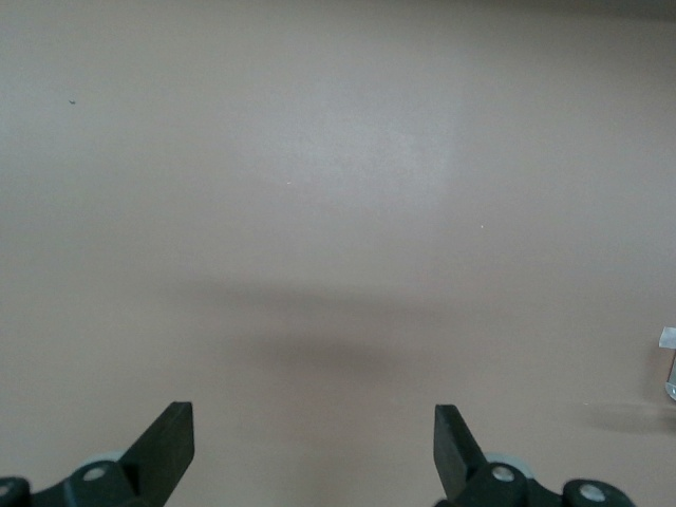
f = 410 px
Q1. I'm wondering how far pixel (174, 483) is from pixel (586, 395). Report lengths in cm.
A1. The Euclidean distance from pixel (586, 395) to pixel (174, 483) measures 63.6cm.

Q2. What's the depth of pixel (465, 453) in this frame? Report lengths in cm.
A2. The camera is separated from pixel (465, 453) by 11.6cm.

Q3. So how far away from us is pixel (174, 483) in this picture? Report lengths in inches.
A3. Looking through the camera, pixel (174, 483) is about 5.3in away.

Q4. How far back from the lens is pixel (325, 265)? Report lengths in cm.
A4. Measured from the camera, pixel (325, 265) is 57.4cm away.

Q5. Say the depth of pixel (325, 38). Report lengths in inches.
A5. Pixel (325, 38) lies at roughly 21.0in from the camera.

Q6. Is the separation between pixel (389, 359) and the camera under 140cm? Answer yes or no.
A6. yes

